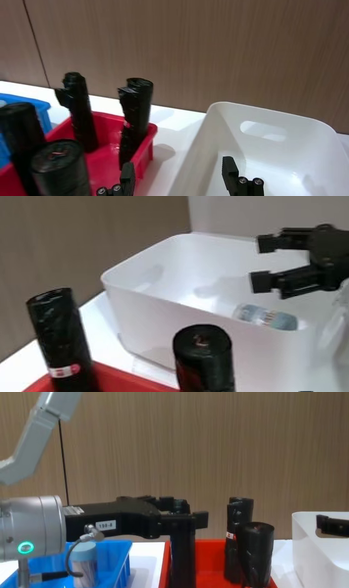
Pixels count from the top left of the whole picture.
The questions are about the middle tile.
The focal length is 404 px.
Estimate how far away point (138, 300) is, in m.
0.490
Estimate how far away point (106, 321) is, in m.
0.653
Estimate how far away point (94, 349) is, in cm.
58.7
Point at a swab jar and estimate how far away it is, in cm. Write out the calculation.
Location: (266, 315)
Endpoints: (235, 309), (297, 325)
Apparent size = sqrt((297 - 235)**2 + (325 - 309)**2) = 64 px
Real size ~ 10.1 cm
Distance = focal length * real size / apparent size = 404 * 10.1 / 64 = 63.8 cm
